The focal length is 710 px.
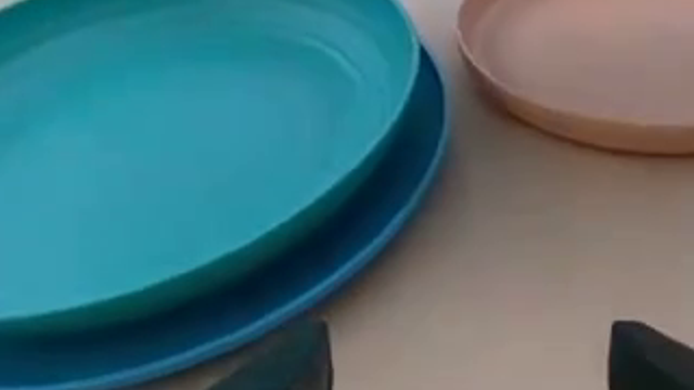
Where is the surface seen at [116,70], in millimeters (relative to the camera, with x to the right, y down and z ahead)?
(-113, -61, 365)

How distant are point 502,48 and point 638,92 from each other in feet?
0.246

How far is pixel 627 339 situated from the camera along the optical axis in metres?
0.095

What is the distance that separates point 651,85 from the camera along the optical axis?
1.036 ft

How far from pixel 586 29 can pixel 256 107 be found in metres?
0.172

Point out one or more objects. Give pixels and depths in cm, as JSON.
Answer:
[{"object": "salmon plate", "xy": [664, 40], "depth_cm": 34.2}, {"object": "blue plate", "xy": [146, 345], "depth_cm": 22.2}]

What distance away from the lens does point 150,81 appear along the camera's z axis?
35.7cm

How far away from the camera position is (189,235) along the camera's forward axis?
271mm

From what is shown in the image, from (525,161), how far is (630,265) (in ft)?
0.227

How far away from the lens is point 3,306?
25.4cm

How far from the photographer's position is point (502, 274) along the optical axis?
0.246 metres

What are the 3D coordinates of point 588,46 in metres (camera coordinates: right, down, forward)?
(0.120, -0.073, 0.347)

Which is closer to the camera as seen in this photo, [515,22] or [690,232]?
[690,232]

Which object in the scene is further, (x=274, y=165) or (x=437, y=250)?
(x=274, y=165)

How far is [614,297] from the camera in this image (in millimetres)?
230

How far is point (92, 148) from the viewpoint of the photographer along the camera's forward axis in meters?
0.324

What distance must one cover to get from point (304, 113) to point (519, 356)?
5.87 inches

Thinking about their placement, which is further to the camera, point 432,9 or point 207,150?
point 432,9
